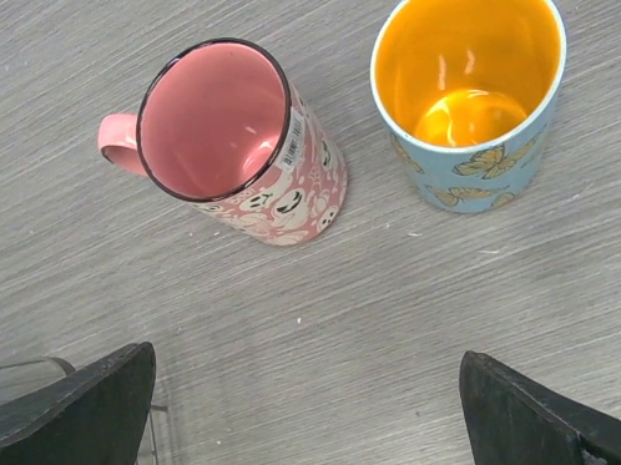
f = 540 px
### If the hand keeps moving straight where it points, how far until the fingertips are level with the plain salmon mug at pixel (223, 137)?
7.9 in

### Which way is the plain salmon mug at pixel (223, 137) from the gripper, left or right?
left

